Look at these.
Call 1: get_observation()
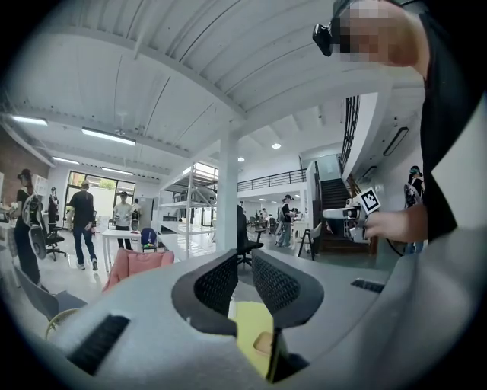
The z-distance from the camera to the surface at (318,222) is 2.49 m.
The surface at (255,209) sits 7.88 m from the camera.
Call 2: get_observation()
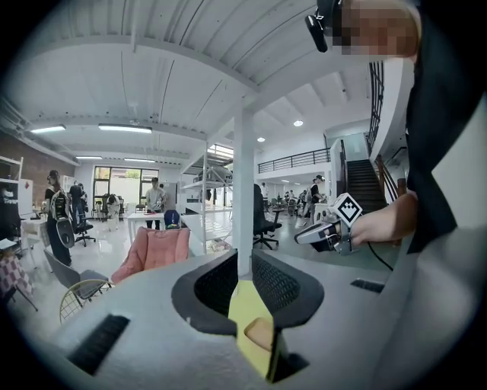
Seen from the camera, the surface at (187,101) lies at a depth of 1.65 m.
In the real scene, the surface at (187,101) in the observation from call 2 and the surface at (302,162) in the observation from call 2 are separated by 6.84 m, point to point.
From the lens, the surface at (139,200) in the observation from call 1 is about 4.08 m away.
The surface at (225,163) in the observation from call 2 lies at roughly 2.13 m from the camera.
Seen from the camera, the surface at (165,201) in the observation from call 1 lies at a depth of 4.95 m.
